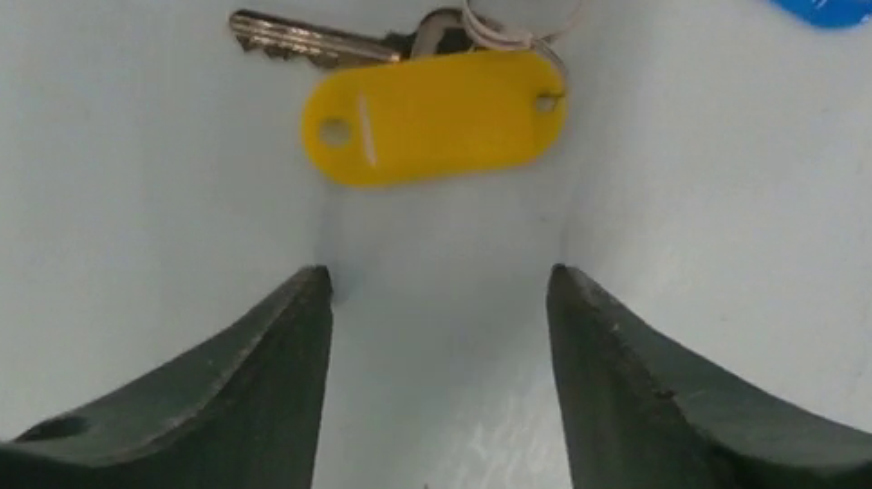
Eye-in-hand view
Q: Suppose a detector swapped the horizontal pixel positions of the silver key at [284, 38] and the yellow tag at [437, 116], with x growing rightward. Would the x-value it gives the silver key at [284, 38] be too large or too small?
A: Too large
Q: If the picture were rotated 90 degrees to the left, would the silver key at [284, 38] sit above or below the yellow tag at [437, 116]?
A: Below
